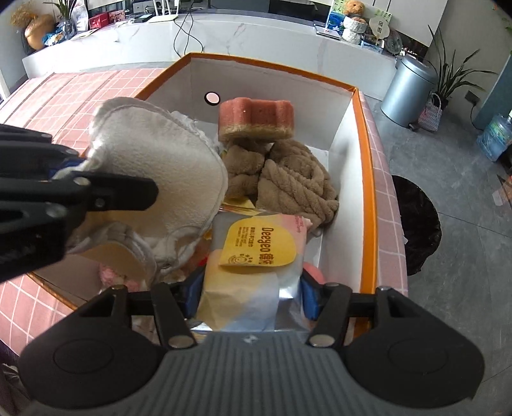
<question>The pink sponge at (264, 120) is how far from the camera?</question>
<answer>20.1 centimetres or so.</answer>
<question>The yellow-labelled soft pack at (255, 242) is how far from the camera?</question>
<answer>14.7 centimetres or so.</answer>
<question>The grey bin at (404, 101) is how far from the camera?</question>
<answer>102.5 centimetres or so.</answer>
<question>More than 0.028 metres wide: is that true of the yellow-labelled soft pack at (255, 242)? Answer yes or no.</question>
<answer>Yes</answer>
